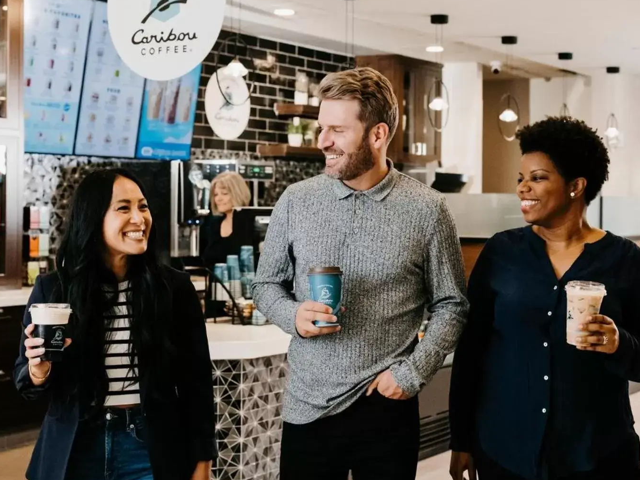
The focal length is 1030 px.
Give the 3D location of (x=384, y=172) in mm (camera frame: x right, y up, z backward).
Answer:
(160, 167, -2549)

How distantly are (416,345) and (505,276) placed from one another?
0.27 meters

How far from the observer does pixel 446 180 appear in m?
9.63

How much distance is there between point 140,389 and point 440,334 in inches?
28.1

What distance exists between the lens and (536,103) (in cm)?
1256

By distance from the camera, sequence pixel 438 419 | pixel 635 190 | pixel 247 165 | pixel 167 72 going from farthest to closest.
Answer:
pixel 635 190 > pixel 247 165 > pixel 438 419 > pixel 167 72

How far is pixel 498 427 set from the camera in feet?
8.04

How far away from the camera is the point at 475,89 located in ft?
34.5

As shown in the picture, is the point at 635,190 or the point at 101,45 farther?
the point at 635,190

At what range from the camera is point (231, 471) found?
4.68 meters

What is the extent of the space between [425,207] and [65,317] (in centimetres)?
90

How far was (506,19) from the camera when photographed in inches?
294

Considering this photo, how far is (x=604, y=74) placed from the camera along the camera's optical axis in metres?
10.5

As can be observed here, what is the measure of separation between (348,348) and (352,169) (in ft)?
1.40

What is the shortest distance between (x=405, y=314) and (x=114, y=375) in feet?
2.28

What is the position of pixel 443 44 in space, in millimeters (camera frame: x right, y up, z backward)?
(1089, 1729, -9088)

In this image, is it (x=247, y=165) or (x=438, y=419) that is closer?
(x=438, y=419)

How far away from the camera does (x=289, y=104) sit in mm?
9047

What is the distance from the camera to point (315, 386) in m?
2.45

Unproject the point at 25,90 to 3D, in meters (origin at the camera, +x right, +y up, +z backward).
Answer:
(-1.98, 1.00, -6.93)

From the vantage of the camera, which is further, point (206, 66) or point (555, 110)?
point (555, 110)

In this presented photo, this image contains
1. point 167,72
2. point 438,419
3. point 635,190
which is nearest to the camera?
point 167,72

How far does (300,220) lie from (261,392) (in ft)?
7.58
